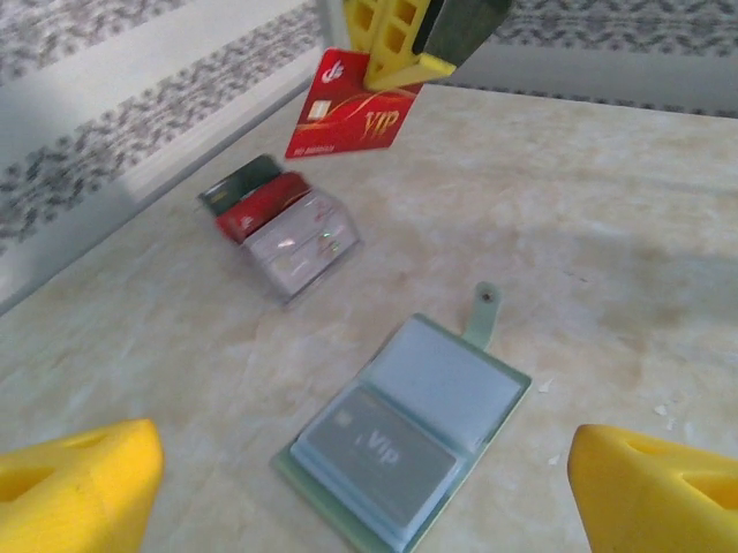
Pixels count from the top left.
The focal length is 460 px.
The distance from the red card at (352, 115) to the spot at pixel (652, 86) is 581 millimetres.
Depth-wise, of the spot at pixel (157, 422) and the red card at (352, 115), the nearer is the red card at (352, 115).
Between the grey card at (375, 449) and the spot at pixel (647, 93), the distance is 619 millimetres.
Between the spot at pixel (210, 294) and the spot at pixel (430, 477), the distance is 266 millimetres.
